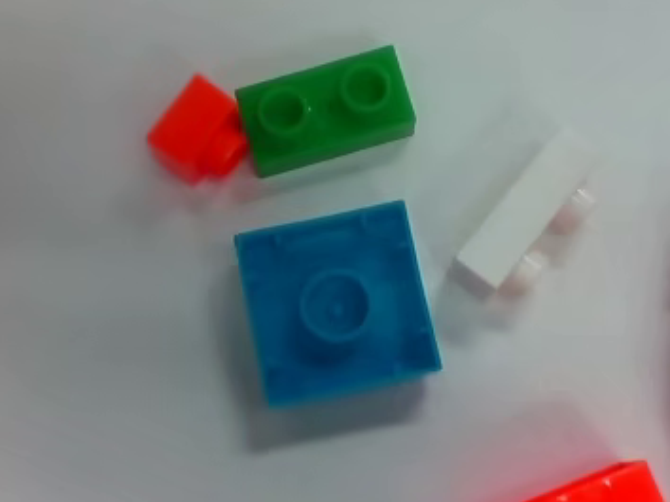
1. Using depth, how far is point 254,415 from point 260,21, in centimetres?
7.8 cm
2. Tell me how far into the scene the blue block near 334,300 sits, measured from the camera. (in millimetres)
210 mm
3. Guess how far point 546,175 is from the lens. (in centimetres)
21.0 cm
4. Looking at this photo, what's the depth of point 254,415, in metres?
0.215 m
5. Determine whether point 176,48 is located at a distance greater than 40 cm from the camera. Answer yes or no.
No
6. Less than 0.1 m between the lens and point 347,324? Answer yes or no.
No
